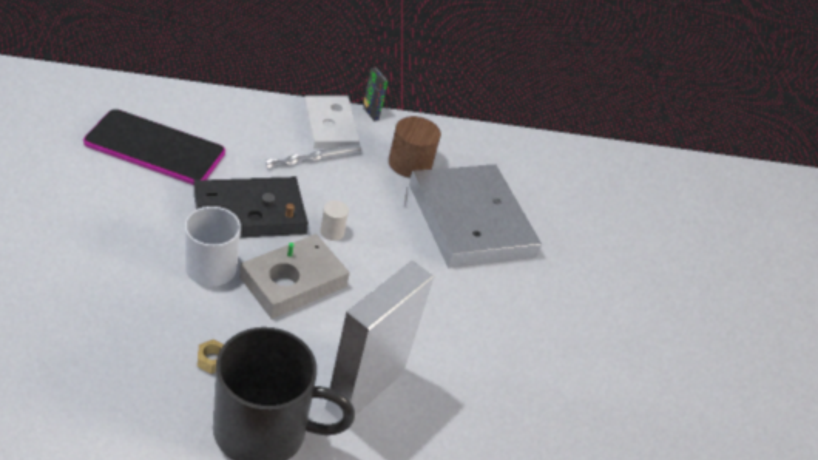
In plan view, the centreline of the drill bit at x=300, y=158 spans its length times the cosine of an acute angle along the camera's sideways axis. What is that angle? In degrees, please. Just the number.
27
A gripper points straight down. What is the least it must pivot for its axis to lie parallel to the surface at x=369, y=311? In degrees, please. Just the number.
90
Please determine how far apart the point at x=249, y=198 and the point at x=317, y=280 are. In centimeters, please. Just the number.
13
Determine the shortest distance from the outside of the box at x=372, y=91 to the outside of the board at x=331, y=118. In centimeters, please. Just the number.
2
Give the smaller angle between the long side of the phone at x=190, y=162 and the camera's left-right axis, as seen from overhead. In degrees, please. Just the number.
17
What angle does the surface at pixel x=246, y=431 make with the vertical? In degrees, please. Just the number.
0
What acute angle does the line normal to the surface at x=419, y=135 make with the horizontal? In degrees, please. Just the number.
89
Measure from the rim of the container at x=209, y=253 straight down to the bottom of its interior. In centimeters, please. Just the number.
5
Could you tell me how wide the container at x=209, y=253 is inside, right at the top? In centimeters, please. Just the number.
5
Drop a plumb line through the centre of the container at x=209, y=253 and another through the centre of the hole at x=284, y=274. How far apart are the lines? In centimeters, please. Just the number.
7
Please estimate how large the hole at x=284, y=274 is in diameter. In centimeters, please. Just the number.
3
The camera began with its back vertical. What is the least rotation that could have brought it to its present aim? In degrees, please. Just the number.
43
